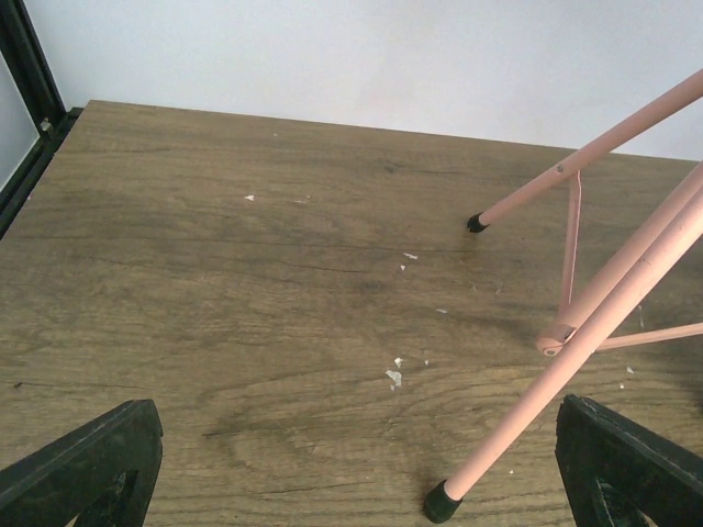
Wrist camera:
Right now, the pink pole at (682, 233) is 0.19 metres from the gripper tips.
